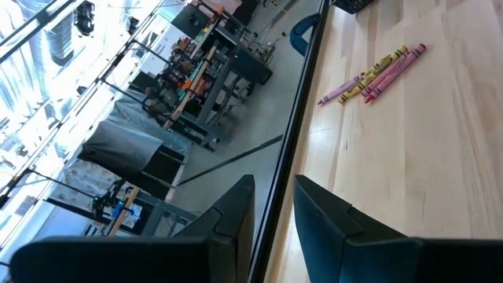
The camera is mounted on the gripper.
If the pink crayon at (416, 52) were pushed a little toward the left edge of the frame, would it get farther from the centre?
No.

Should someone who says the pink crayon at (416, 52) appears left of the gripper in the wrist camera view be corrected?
Yes.

